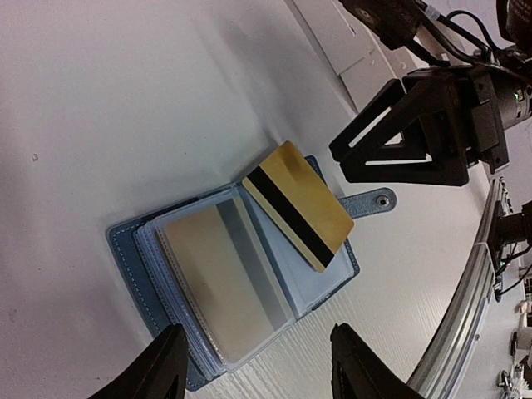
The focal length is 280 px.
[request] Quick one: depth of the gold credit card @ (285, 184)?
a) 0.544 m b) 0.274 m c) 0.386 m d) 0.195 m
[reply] d
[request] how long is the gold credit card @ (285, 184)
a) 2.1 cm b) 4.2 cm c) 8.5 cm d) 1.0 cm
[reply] c
